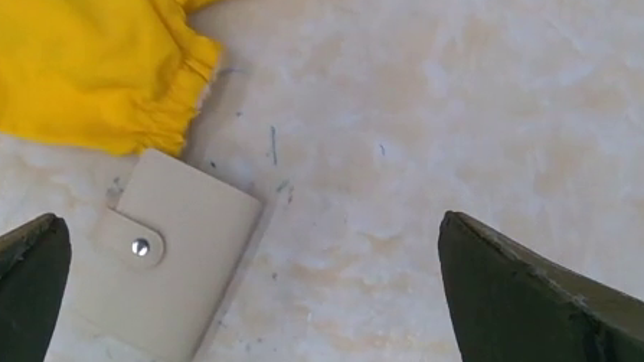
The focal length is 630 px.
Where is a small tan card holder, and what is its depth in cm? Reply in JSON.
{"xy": [156, 267], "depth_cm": 34.9}
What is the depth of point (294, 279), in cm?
36.7
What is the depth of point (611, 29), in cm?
39.9
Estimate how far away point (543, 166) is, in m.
0.38
